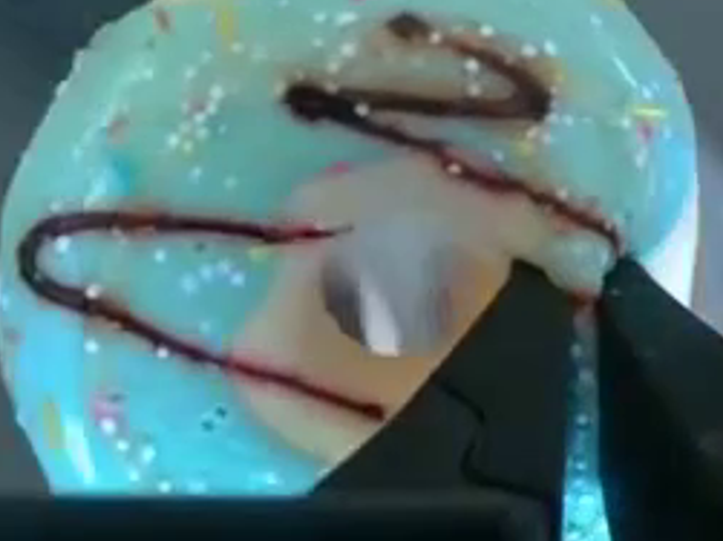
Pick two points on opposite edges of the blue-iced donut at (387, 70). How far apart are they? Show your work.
Actual span ~ 8.8 cm
Edge pixels: (1, 356), (645, 33)
Span in the image = sqrt((645 - 1)**2 + (356 - 33)**2) = 720 px
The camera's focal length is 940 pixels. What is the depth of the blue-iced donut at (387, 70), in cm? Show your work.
Distance = focal length * actual span / span in the image = 940 * 8.8 / 720 = 11.5 cm
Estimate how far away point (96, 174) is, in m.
0.115
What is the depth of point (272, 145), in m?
0.114
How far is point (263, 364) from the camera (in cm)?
11.3
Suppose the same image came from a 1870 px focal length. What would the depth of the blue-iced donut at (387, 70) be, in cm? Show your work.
Distance = focal length * actual span / span in the image = 1870 * 8.8 / 720 = 22.9 cm
